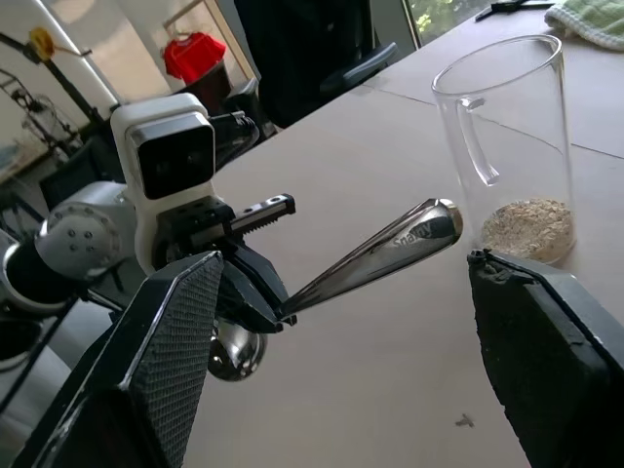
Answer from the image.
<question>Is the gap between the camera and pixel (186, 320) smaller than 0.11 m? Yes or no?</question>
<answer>Yes.</answer>
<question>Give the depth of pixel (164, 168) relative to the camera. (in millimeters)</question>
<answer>Its depth is about 191 mm.</answer>
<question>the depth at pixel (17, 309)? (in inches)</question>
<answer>Maybe 11.5 in.</answer>
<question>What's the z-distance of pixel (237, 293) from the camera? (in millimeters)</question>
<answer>Close to 161 mm.</answer>
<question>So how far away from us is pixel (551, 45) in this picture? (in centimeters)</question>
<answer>Around 18.2 cm.</answer>
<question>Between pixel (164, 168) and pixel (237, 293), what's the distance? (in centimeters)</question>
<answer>Looks like 7.7 cm.</answer>
